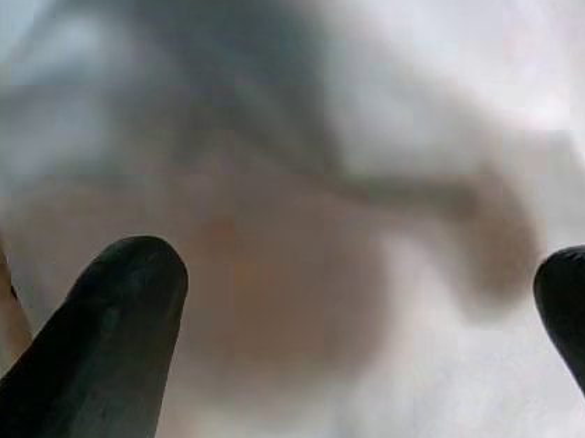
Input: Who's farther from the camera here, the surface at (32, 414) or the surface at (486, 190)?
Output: the surface at (486, 190)
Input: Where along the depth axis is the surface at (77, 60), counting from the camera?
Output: roughly 15.3 centimetres
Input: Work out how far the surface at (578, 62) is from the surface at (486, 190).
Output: roughly 3.5 centimetres
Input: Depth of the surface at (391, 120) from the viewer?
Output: roughly 12.7 centimetres
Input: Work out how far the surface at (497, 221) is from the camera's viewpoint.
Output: roughly 12.6 centimetres
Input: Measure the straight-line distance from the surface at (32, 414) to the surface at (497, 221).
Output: roughly 10.1 centimetres
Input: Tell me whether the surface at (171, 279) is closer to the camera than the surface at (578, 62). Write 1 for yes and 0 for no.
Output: 1
